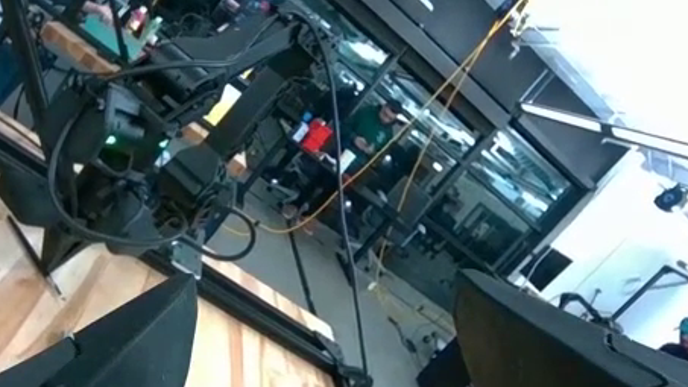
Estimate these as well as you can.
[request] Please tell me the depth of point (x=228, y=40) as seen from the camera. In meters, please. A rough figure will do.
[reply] 0.52 meters.
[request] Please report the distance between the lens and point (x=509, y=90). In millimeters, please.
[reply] 4435 millimeters.
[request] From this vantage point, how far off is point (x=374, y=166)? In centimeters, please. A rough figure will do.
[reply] 431 centimeters.
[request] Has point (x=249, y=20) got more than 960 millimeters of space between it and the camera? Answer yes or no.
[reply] No.
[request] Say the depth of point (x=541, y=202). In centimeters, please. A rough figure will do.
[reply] 464 centimeters.
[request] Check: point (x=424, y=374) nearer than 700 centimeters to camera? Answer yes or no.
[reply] Yes.
